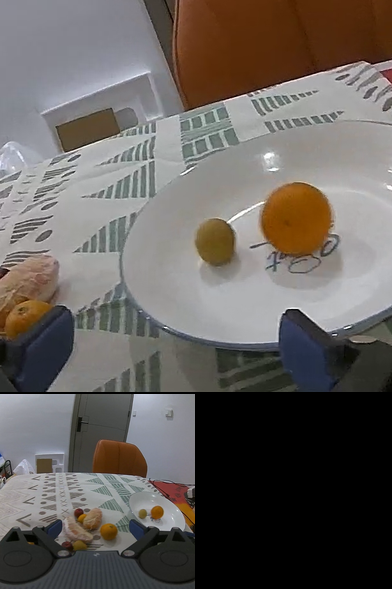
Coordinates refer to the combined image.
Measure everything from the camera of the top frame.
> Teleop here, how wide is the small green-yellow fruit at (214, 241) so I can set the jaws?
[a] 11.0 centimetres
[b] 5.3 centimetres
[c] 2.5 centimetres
c
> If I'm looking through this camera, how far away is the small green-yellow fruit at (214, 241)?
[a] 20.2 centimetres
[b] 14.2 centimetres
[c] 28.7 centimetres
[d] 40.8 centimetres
c
